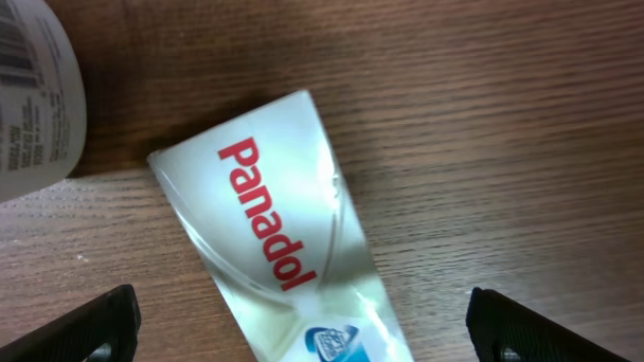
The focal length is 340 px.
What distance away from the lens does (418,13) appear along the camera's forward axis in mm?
123

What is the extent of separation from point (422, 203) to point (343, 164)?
0.036 metres

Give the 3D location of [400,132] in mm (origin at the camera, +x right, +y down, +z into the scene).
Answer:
(30, -18, 131)

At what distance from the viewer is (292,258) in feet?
0.341

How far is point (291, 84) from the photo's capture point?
12.2cm

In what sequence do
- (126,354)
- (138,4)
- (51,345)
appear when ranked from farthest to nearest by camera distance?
(138,4) > (126,354) > (51,345)

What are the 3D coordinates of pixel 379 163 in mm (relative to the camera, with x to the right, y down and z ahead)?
(22, -7, 132)

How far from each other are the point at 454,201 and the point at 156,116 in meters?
0.117

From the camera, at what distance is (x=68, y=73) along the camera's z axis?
9.9 cm

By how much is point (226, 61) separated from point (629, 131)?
16.4 cm

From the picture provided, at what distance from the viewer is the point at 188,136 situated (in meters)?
0.120

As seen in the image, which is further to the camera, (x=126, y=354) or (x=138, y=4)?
(x=138, y=4)

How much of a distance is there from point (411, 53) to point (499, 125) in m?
0.046

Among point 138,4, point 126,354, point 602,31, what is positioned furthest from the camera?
point 602,31

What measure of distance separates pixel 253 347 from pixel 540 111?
0.454 ft

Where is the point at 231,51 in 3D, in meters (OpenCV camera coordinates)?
(-0.031, -0.045, 0.117)

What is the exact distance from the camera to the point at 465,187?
139mm

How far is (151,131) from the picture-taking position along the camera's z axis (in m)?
0.118

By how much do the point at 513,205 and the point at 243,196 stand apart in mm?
111

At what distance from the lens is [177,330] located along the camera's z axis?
0.440 ft

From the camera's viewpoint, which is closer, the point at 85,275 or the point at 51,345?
the point at 51,345

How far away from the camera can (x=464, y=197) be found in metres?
0.140

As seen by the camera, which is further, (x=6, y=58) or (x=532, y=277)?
(x=532, y=277)
